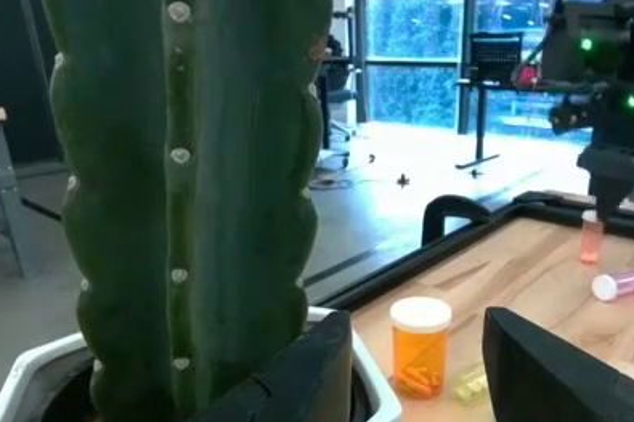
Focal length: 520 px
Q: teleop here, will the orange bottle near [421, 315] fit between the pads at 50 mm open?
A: yes
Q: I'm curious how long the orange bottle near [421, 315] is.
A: 76 mm
